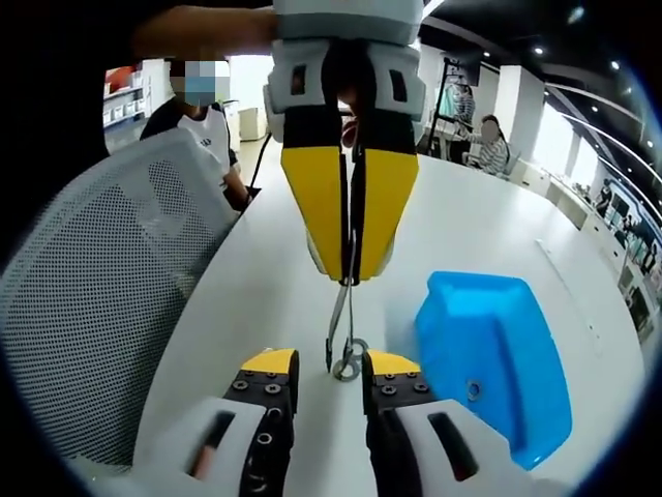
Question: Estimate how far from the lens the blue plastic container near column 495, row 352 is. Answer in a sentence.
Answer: The camera sees the blue plastic container near column 495, row 352 at a depth of 5.9 in.

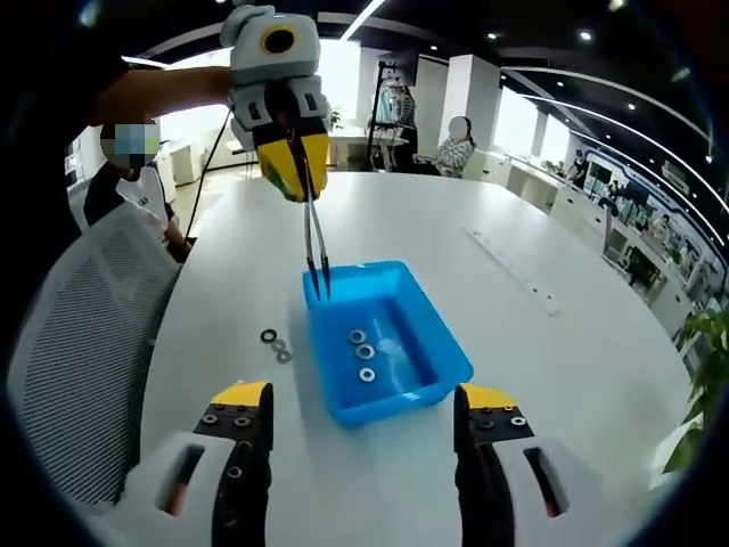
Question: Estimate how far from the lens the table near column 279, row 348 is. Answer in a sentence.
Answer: The camera sees the table near column 279, row 348 at a depth of 9.4 in.

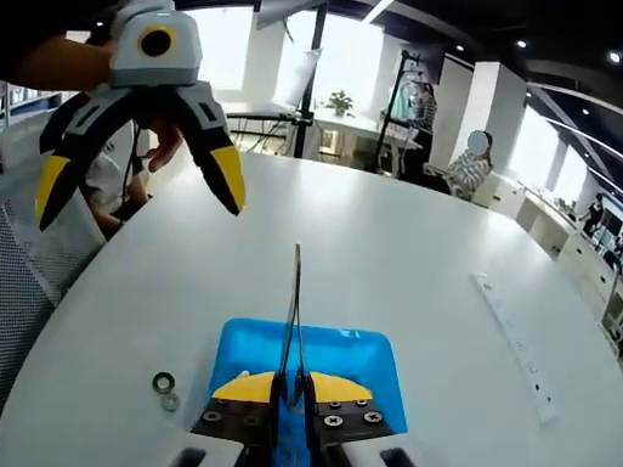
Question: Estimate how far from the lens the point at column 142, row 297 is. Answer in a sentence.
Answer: The camera sees the point at column 142, row 297 at a depth of 8.6 in.

